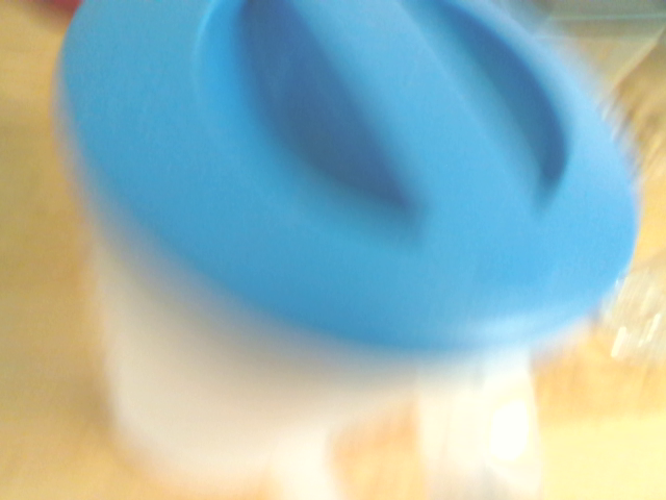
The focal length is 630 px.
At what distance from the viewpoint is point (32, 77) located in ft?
1.118

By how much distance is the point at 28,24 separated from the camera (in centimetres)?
35.5

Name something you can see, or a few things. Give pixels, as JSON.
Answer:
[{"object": "blue lid", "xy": [343, 177]}]

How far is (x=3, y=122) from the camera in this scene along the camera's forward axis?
1.064ft

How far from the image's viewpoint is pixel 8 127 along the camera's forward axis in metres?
0.324

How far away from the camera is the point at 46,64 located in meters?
0.346
